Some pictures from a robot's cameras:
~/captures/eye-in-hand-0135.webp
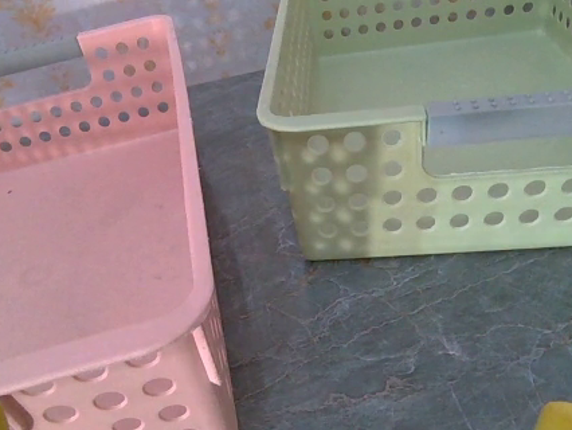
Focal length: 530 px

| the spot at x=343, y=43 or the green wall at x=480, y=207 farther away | spot at x=343, y=43 |
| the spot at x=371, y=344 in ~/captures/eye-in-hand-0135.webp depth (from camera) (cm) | 21.9 |
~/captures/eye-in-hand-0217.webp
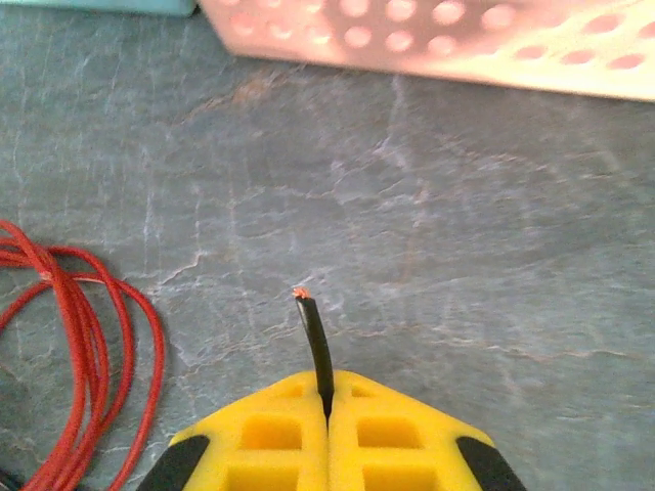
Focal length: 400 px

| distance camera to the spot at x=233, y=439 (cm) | 6.4 |
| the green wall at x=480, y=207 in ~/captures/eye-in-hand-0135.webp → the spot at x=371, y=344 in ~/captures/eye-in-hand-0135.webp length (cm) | 7.6 |
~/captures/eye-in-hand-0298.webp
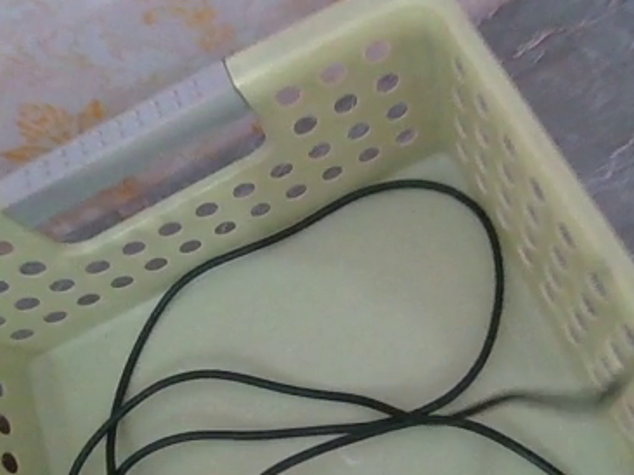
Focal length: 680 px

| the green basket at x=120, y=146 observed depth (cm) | 20.2 |
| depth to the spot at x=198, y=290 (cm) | 26.7 |
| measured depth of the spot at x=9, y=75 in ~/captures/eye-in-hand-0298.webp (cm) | 23.4 |
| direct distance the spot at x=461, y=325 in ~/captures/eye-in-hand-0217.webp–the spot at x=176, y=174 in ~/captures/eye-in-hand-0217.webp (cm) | 12.5 |
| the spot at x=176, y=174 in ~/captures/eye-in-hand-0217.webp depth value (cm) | 16.4 |
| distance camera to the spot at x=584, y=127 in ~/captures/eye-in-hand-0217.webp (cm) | 15.0 |
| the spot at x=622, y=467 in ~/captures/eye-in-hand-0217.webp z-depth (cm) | 12.4 |
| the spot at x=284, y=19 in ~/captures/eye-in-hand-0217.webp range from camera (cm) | 13.9 |
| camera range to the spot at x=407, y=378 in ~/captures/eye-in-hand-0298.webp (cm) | 23.2 |
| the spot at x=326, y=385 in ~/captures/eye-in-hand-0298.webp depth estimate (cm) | 23.9 |
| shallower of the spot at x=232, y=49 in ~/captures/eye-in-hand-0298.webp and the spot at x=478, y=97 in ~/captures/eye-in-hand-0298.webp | spot at x=478, y=97 in ~/captures/eye-in-hand-0298.webp |
